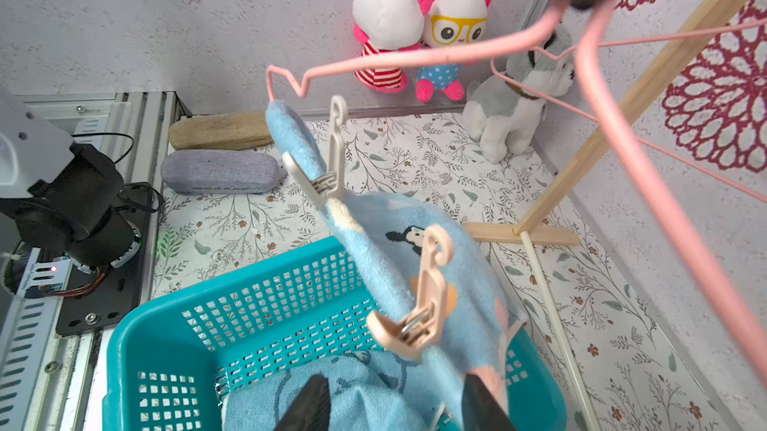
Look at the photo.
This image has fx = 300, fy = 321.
(1) In this wrist-cam shot, is the light blue towel seen at <384, 414> right of the fingers? Reply YES or NO.
Solution: NO
(2) Is the teal basket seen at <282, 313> right of the gripper or left of it?
Solution: left
(3) What depth would a depth sensor at the camera report for the light blue towel seen at <384, 414>?
Solution: about 10.8 in
